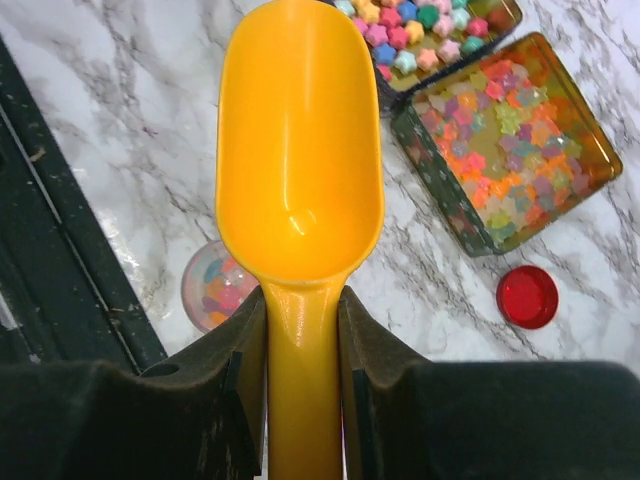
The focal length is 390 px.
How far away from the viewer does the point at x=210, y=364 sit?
7.8 cm
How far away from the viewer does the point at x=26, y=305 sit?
32.9 cm
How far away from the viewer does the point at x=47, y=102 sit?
35.2 cm
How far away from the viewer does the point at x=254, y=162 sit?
14.4 cm
